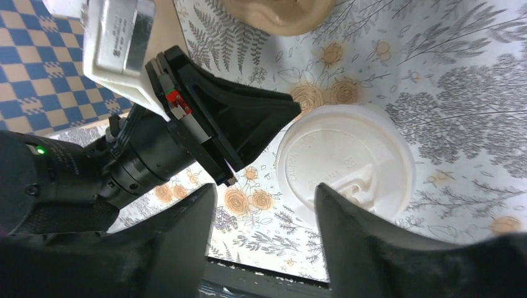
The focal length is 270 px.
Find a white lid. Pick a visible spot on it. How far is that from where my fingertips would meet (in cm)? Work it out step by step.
Where the fingertips would meet: pixel (264, 185), depth: about 14.9 cm
White lid: pixel (345, 149), depth: about 16.1 cm
Forward = object depth - fingertip depth = 16.1 - 14.9 = 1.2 cm
Right of the fingertips: about 4.8 cm
Down from the fingertips: about -2.0 cm
Total distance = sqrt(forward^2 + right^2 + down^2) = sqrt(1.2^2 + 4.8^2 + (-2.0)^2) = 5.3 cm
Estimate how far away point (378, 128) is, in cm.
15.3
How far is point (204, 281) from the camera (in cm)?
47.0
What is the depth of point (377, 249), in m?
0.064
